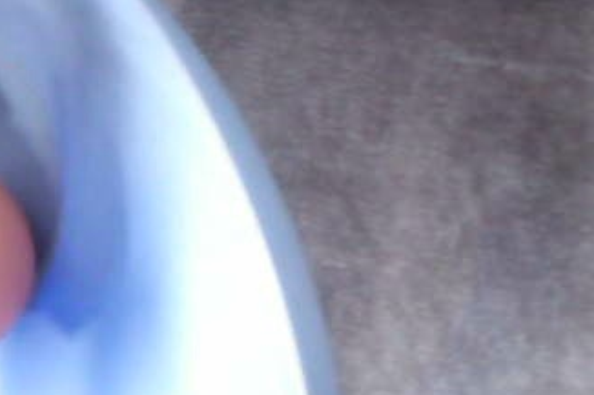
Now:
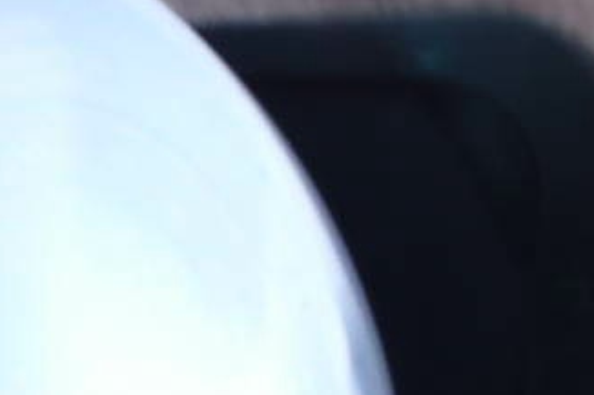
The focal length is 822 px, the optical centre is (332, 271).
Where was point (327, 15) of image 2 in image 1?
out of view
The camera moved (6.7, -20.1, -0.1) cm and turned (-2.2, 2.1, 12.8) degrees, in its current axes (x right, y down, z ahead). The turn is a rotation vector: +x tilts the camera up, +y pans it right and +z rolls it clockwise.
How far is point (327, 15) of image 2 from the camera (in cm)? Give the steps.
In image 1: out of view, so can't triangulate
Depth by eye ≈ 14.0 cm
